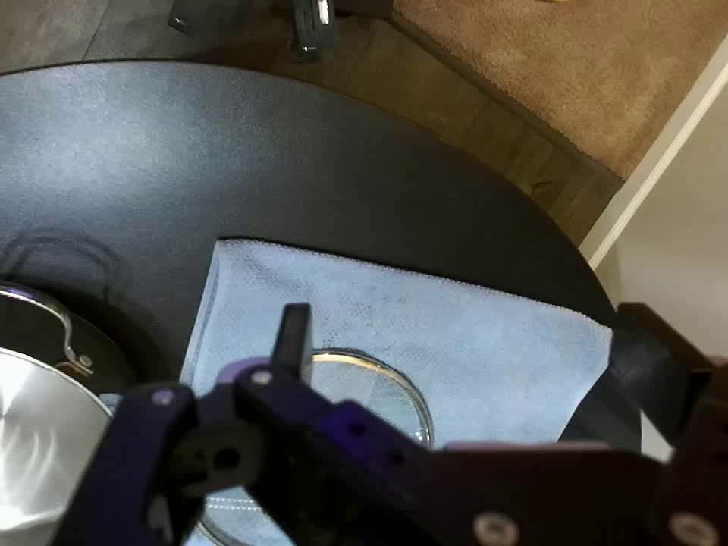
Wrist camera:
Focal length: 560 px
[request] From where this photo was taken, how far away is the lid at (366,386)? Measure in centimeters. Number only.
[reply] 55.6
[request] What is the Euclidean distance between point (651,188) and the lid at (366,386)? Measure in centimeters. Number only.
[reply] 112.4
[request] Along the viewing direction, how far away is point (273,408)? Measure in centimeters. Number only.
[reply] 10.6
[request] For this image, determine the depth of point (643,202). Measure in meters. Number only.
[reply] 1.374
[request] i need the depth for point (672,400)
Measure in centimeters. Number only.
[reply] 13.1
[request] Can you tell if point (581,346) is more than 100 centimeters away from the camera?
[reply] No.
